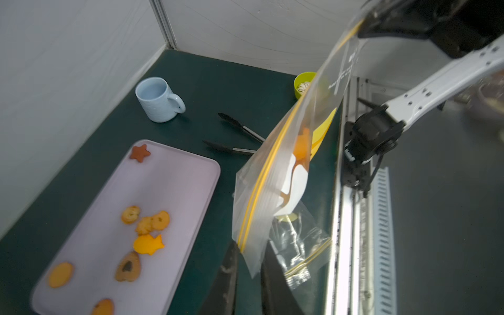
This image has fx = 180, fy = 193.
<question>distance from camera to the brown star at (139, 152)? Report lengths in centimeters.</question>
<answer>That's 48.5 cm.</answer>
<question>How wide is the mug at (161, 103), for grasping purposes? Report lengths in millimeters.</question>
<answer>Around 93 mm, I'd say.</answer>
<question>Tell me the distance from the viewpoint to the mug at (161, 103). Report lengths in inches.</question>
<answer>19.7 in or so.</answer>
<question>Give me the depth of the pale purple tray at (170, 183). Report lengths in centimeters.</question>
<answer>Roughly 45.7 cm.</answer>
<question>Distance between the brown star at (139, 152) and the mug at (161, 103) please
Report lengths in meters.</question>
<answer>~0.142 m</answer>
